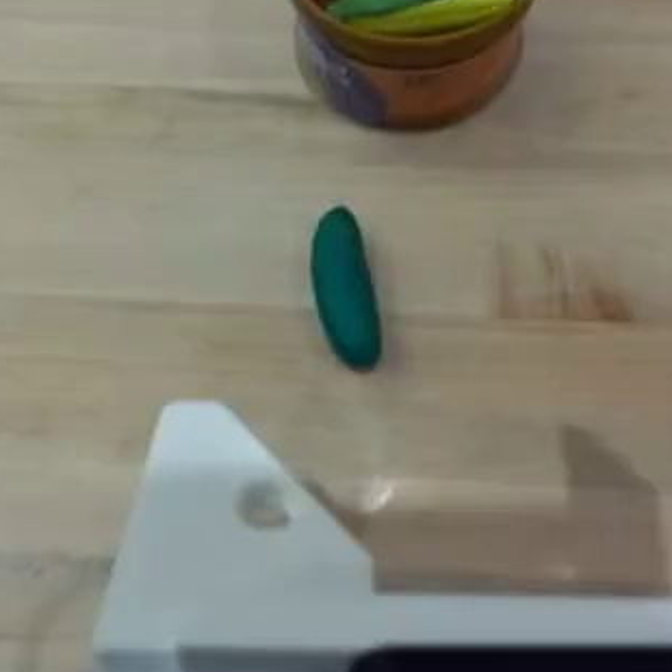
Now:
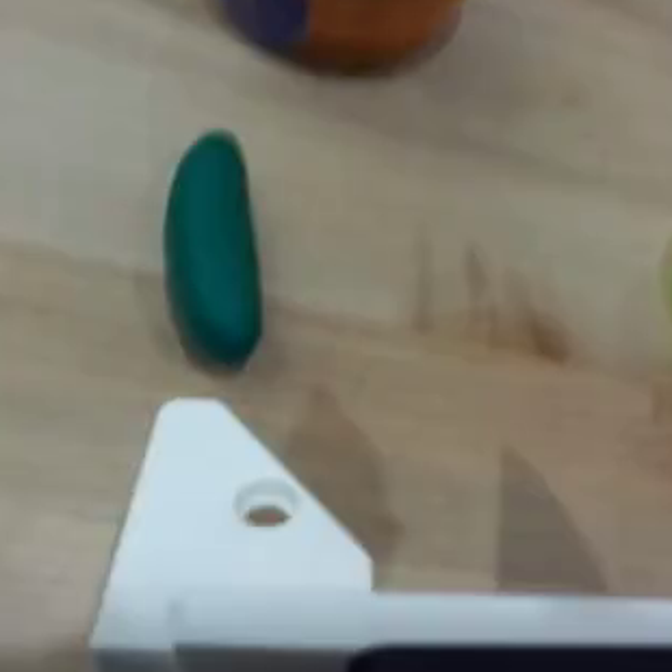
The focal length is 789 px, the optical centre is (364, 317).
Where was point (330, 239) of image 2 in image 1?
[430, 260]
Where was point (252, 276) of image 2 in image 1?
[369, 307]
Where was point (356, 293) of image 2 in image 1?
[453, 298]
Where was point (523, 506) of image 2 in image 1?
[593, 439]
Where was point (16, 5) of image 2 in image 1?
[197, 138]
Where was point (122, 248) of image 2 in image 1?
[288, 296]
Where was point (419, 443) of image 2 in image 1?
[508, 402]
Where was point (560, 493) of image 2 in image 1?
[624, 426]
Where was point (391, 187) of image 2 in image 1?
[473, 209]
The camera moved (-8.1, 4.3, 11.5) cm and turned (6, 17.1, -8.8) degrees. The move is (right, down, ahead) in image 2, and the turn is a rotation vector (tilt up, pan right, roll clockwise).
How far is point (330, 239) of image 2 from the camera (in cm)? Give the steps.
Same point in image 1: (430, 260)
Lens distortion: small
Corrected for the turn = (430, 260) rotated by (-6, -17.1, 8.8) degrees = (194, 335)
Parallax in x = 194 - 330 = -136 px
Pixels from centre = 194 - 364 = -170 px
Depth = (focal length × move right - pixels from centre × move ahead) / parallax = (789 × (-8.1) - (-170) × 11.5) / (-136) = (-6390.9 - (-1955)) / (-136) = -4435.9 / (-136) = 32.6 cm
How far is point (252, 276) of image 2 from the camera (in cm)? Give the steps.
Same point in image 1: (369, 307)
Lens distortion: small
Corrected for the turn = (369, 307) rotated by (-6, -17.1, 8.8) degrees = (122, 374)
Parallax in x = 122 - 252 = -130 px
Pixels from centre = 122 - 364 = -242 px
Depth = (focal length × move right - pixels from centre × move ahead) / parallax = (789 × (-8.1) - (-242) × 11.5) / (-130) = (-6390.9 - (-2783)) / (-130) = -3607.9 / (-130) = 27.8 cm
